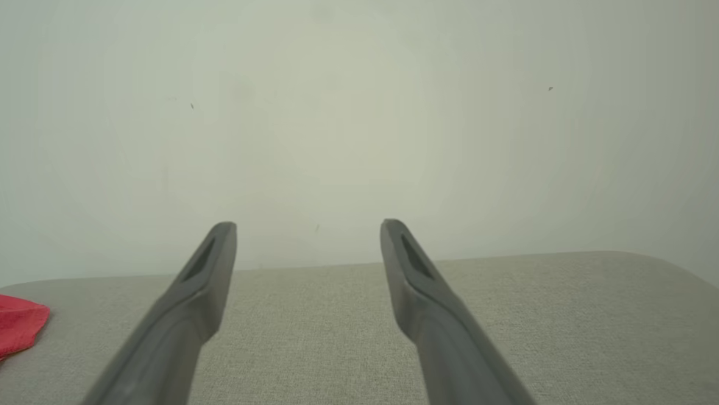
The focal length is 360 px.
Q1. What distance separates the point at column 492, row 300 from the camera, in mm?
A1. 404 mm

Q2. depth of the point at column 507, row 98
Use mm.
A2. 589 mm

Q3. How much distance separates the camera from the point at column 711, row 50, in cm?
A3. 55.8 cm

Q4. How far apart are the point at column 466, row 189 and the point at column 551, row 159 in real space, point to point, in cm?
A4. 13.7 cm

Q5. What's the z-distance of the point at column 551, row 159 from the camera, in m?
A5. 0.611 m

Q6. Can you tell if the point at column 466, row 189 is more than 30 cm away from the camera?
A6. yes

